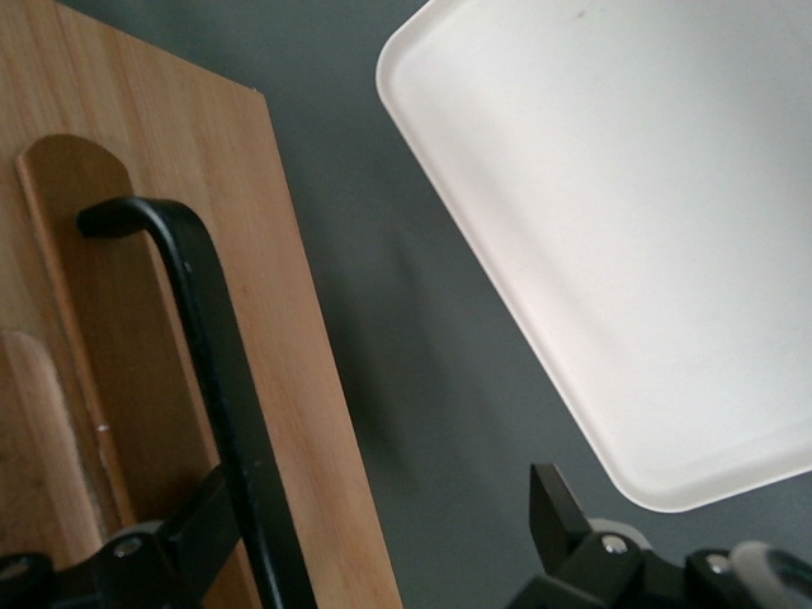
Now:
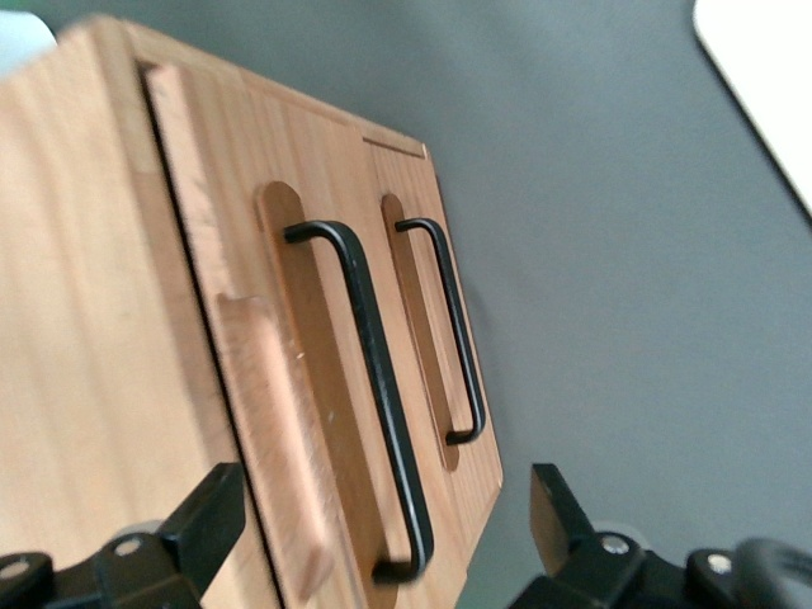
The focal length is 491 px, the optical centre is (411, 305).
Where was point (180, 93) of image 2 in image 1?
out of view
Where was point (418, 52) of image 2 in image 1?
hidden
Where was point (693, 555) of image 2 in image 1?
on the gripper
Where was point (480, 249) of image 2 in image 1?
hidden
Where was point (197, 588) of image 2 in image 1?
on the gripper
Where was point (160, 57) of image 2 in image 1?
out of view
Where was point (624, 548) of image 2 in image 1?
on the gripper
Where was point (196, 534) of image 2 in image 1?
on the gripper
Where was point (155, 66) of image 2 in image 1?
out of view
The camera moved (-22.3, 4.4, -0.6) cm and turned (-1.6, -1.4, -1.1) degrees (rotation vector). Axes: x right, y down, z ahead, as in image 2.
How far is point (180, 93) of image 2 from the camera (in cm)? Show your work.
In image 1: out of view, so can't triangulate
Depth by eye ≈ 17.3 cm
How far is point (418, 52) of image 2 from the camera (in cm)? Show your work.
In image 1: hidden, so can't triangulate
Depth by eye ≈ 44.8 cm
